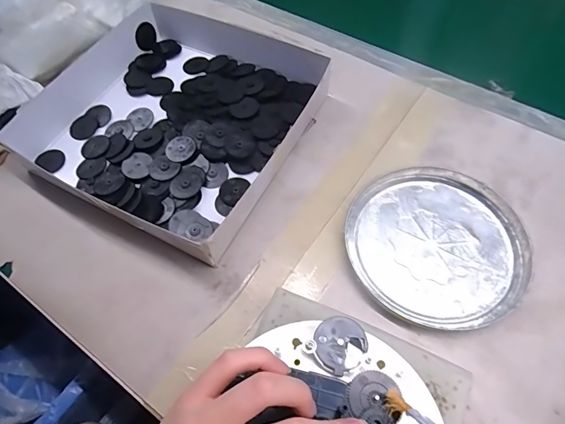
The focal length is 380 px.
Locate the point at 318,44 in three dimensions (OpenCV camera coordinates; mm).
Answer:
(36, -175, 402)

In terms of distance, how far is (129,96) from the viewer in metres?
0.372

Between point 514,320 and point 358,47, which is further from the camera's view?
point 358,47

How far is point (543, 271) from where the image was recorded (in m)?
0.275

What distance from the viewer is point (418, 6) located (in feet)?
2.686

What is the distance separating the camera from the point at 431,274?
0.275m

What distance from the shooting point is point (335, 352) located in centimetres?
20.3

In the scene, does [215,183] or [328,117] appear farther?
[328,117]

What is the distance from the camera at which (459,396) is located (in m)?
0.208

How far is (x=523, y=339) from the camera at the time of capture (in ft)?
0.819

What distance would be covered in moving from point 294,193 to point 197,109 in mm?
125

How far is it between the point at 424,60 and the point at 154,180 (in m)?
0.783

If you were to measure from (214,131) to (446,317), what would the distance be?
234 mm

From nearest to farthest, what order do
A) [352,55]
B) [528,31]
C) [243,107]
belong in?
1. [243,107]
2. [352,55]
3. [528,31]

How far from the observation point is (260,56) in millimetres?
385

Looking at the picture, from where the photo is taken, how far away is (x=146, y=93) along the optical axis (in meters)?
0.371

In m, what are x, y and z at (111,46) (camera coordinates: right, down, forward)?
(-0.165, -0.159, 0.363)

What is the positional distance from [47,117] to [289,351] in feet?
0.967

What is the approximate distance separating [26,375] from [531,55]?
1.111m

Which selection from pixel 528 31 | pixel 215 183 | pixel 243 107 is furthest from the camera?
pixel 528 31

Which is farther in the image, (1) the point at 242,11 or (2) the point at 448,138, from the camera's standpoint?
(1) the point at 242,11

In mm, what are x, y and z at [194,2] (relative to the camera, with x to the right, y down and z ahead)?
(-103, -243, 445)

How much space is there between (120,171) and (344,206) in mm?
191
